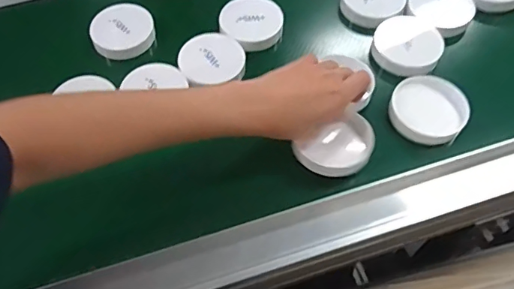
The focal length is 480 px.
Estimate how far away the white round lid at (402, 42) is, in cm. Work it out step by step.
Edges: (370, 46), (444, 46)
Physical size ≈ 8.8 cm
Size in the image = 444 - 370 = 74 px
Depth = focal length × physical size / size in the image = 480 × 8.8 / 74 = 57.1 cm
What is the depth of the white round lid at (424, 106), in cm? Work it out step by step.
Edges: (388, 110), (470, 110)
Physical size ≈ 8.9 cm
Size in the image = 470 - 388 = 82 px
Depth = focal length × physical size / size in the image = 480 × 8.9 / 82 = 52.1 cm
